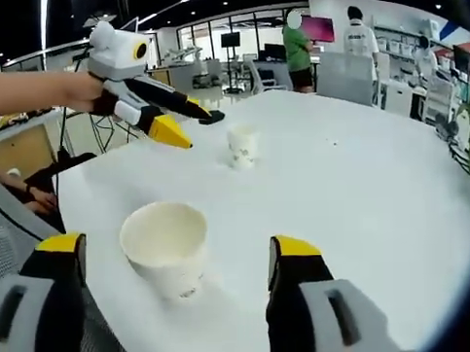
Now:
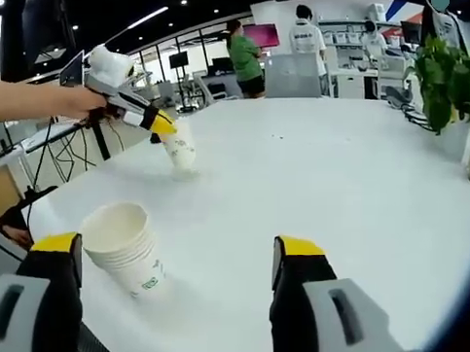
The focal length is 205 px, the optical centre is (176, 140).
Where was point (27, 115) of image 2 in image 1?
moved
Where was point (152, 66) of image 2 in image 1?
[202, 42]
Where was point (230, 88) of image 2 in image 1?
[279, 77]
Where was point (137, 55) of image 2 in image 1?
[188, 30]
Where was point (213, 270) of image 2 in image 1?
[246, 282]
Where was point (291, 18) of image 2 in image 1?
[346, 18]
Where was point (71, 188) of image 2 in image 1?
[104, 162]
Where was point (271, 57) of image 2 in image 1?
[324, 53]
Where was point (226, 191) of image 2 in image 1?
[272, 194]
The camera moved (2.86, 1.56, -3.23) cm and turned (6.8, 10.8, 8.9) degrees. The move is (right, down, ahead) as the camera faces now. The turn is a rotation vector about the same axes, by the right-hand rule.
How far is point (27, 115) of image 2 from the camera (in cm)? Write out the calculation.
Match in image 1: it moved, so can't triangulate
Depth by eye ~ 29.3 cm
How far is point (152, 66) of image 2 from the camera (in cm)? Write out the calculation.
Match in image 1: (202, 42)
Lens distortion: too large to triangulate
Depth by eye ~ 575.6 cm
